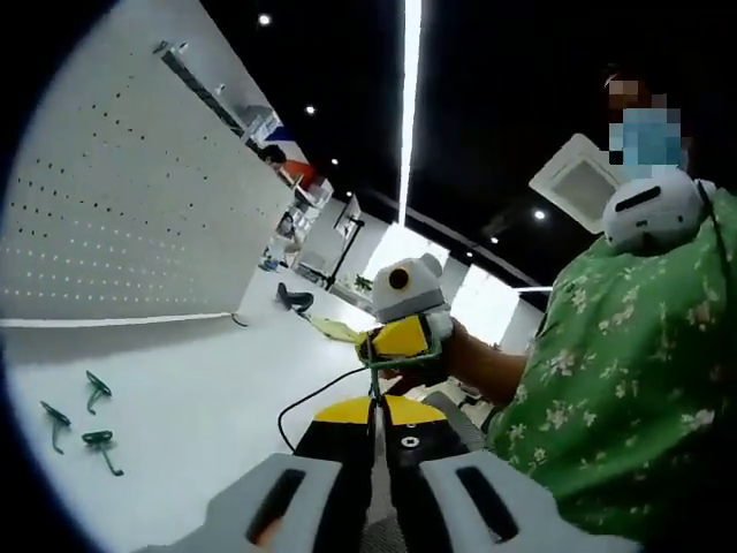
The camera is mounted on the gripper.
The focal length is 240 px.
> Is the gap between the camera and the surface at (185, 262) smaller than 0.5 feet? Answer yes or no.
no
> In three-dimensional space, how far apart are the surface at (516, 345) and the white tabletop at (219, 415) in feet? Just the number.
20
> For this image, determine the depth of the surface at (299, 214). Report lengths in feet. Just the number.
14
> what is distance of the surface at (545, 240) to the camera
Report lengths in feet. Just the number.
11
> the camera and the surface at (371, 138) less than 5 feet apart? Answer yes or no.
no
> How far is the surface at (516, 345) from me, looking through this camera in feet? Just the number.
16
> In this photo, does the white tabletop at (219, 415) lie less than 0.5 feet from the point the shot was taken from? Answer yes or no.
no
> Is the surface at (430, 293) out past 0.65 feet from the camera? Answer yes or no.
yes
